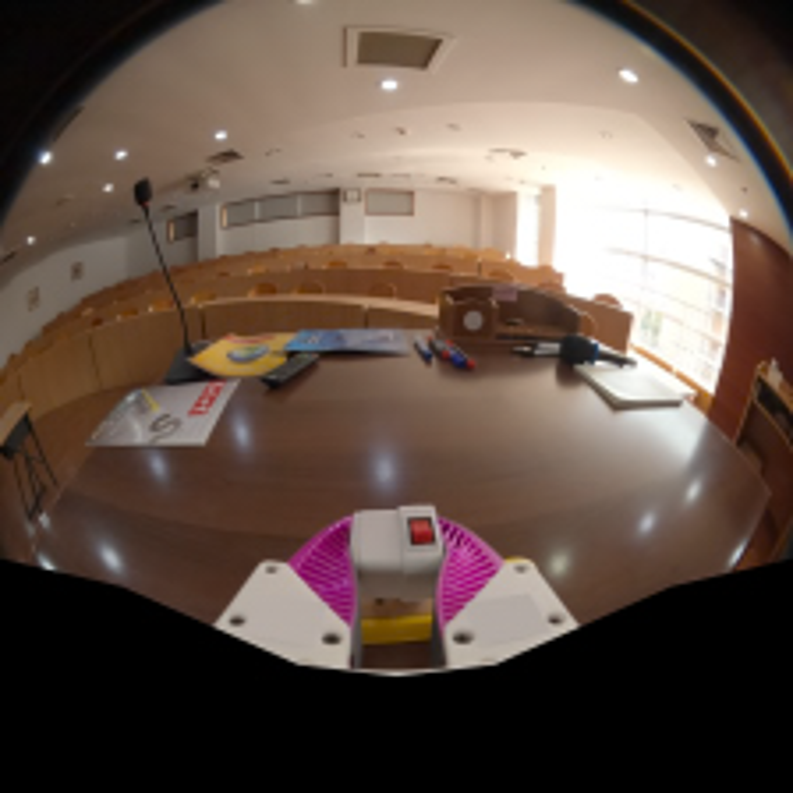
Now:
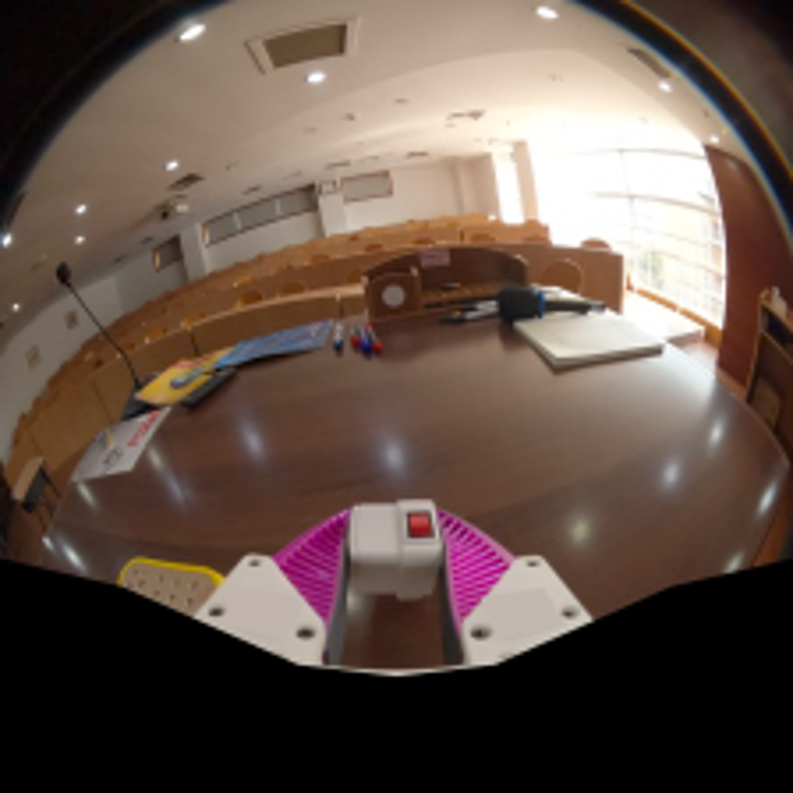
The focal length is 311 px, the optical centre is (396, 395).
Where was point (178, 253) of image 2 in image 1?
[193, 229]
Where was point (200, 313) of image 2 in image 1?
[208, 293]
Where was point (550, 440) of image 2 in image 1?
[631, 455]
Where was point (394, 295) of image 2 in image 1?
[473, 320]
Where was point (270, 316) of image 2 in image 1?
[289, 312]
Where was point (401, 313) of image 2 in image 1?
[474, 337]
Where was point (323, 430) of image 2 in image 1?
[462, 429]
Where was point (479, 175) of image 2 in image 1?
[501, 211]
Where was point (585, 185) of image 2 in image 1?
[603, 239]
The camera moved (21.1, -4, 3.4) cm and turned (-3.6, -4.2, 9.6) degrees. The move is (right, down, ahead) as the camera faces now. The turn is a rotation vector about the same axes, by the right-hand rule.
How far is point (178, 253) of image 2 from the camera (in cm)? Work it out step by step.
Same point in image 1: (193, 229)
Lens distortion: too large to triangulate
Depth by eye ~ 576.6 cm
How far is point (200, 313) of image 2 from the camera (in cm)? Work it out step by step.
Same point in image 1: (208, 293)
Lens distortion: too large to triangulate
Depth by eye ~ 366.6 cm
